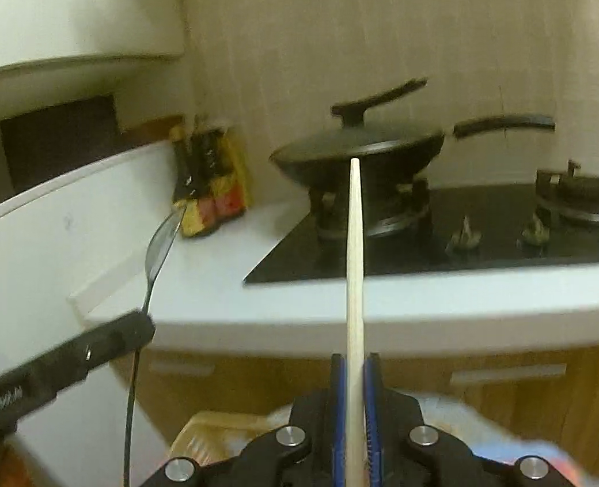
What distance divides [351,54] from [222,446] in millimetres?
867

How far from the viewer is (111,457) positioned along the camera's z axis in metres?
0.56

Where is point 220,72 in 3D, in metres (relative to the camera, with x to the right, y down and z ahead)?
(-0.241, -0.495, 0.925)

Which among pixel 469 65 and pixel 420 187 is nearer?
pixel 420 187

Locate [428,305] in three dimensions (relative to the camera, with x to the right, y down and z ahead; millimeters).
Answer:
(136, 65, 353)

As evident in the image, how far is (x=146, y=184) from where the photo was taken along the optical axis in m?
0.78

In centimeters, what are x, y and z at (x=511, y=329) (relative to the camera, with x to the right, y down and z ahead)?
(21.4, 8.5, 30.5)

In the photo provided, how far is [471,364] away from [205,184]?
27.77 inches

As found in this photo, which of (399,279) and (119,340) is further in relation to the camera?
(399,279)

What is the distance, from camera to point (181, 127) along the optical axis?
2.600ft

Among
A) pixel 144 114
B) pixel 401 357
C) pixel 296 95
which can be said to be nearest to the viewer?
pixel 401 357

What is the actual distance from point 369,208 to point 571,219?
35.3 cm

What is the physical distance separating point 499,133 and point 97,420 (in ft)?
3.62

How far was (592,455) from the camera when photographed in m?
0.35

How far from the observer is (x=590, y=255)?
33.9cm

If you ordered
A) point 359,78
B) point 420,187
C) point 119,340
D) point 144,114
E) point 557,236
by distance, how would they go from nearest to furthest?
point 119,340 < point 557,236 < point 420,187 < point 359,78 < point 144,114

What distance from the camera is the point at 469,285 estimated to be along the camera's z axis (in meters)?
0.36

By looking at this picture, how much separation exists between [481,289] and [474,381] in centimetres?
11.3

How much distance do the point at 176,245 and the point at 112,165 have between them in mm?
264

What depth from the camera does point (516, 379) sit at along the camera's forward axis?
0.34 m

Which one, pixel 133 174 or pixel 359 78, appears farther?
pixel 359 78

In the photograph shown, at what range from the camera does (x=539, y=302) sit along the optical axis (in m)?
0.30

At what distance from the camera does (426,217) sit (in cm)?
58.7
